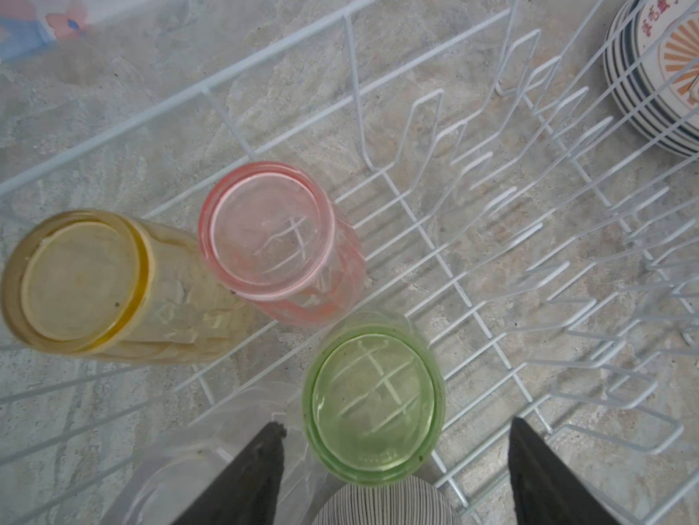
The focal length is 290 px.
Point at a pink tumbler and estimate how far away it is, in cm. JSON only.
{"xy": [267, 232], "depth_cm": 14.0}
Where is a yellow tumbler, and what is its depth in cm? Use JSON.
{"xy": [81, 282], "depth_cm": 13.3}
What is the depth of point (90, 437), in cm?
22.1
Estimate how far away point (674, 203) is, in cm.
27.4
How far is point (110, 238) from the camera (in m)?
0.136
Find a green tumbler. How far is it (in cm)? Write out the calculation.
Pixel: (371, 400)
Opposite edges: (305, 429), (439, 370)
Size in pixels = sqrt((439 - 305)^2 + (429 - 370)^2) = 146 px
True size ≈ 6.2 cm
Depth = focal length * true size / size in pixels = 290 * 6.2 / 146 = 12.3 cm
